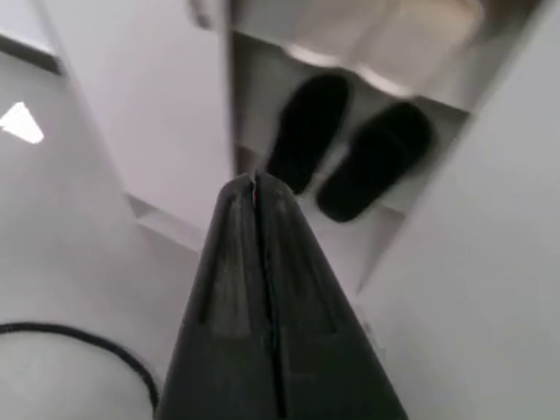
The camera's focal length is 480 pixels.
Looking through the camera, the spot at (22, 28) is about 101.7 cm away.
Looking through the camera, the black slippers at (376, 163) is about 73.7 cm away.
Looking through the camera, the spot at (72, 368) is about 96.1 cm away.
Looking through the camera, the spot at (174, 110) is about 63.9 cm away.
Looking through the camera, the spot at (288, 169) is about 75.0 cm away.
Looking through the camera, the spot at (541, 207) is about 43.7 cm away.
